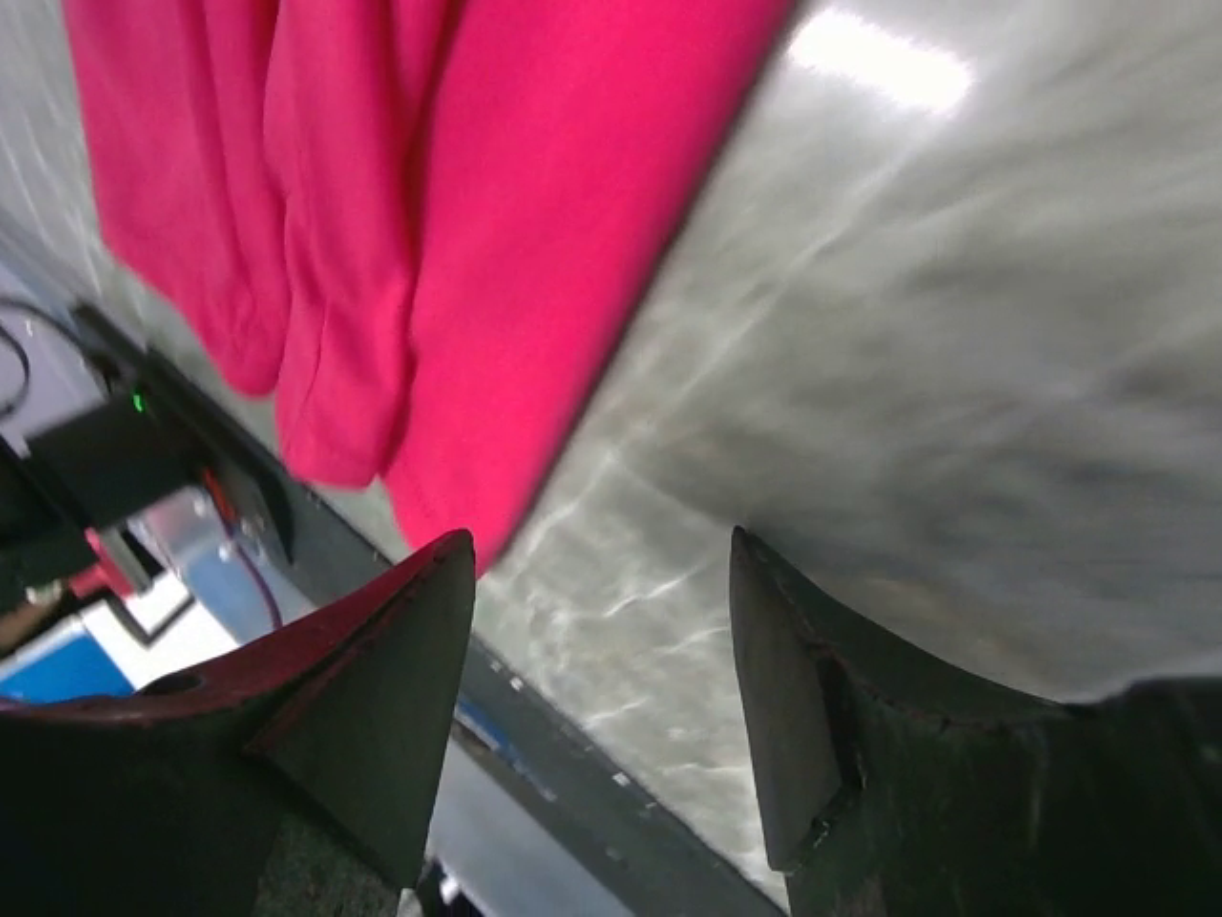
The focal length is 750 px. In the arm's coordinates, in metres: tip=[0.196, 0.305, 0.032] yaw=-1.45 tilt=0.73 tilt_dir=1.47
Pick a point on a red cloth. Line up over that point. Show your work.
Red cloth: at (405, 209)
Going straight down, the gripper lands at: (661, 496)
Offset right in the picture ≈ -0.065 m
Offset up in the picture ≈ 0.048 m
Picture right, in the arm's axes = (cos(yaw), sin(yaw)) = (cos(-1.45), sin(-1.45)) = (0.121, -0.993)
Picture up, in the arm's axes = (-sin(yaw), cos(yaw)) = (0.993, 0.121)
Move = offset right * picture right + offset up * picture up = -0.065 * (0.121, -0.993) + 0.048 * (0.993, 0.121) = (0.040, 0.070) m
New position = tip + move = (0.196, 0.305) + (0.040, 0.070) = (0.236, 0.375) m
Distance to move = sqrt(0.040^2 + 0.070^2) = 0.081 m
Already lined up (within 0.02 m)? 0.081 >= 0.02, so no
